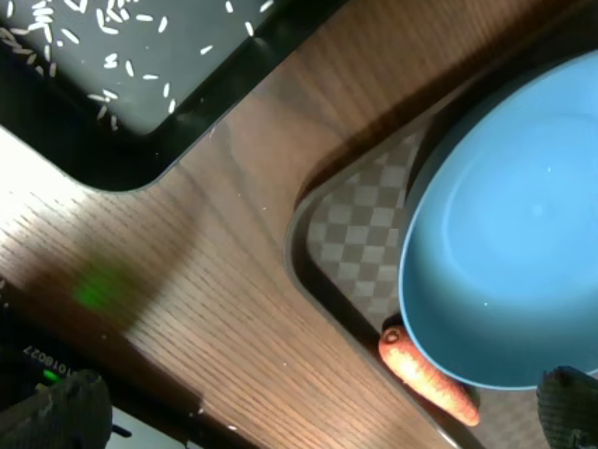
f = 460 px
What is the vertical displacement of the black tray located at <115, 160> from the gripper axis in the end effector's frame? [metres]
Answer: up by 0.013 m
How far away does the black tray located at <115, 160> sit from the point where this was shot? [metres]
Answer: approximately 0.198 m
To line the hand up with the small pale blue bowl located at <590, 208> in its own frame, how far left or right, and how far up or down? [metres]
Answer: right by 0.163 m, then down by 0.034 m
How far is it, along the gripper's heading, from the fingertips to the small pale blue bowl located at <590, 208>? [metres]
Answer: approximately 0.181 m
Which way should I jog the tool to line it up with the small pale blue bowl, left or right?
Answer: right
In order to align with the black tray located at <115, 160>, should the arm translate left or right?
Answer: left
